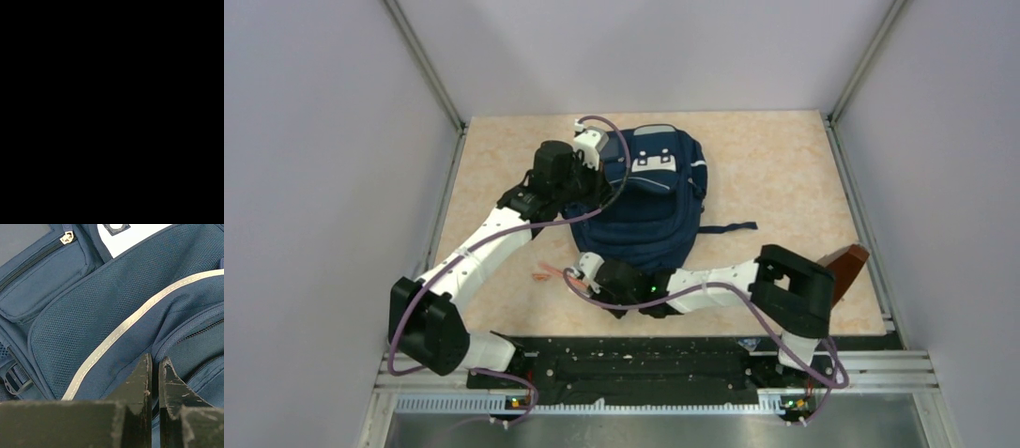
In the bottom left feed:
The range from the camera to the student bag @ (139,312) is 16.5 centimetres.
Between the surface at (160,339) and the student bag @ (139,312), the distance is 3.0 centimetres.
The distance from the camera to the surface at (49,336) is 21.7 centimetres.
